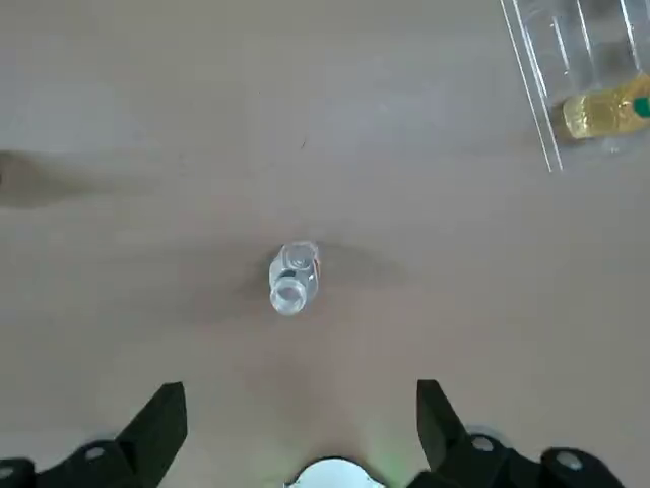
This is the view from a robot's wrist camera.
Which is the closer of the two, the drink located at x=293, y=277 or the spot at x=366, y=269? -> That's the drink located at x=293, y=277.
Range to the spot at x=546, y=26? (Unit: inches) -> Depth: 22.0 in.
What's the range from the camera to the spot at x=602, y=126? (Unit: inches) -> The spot at x=602, y=126 sits about 19.7 in away.
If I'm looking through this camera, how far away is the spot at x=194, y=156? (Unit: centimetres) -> Approximately 61.0 cm.
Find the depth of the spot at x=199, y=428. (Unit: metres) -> 0.703 m.
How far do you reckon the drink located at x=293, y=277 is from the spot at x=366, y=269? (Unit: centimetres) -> roughly 20.5 cm
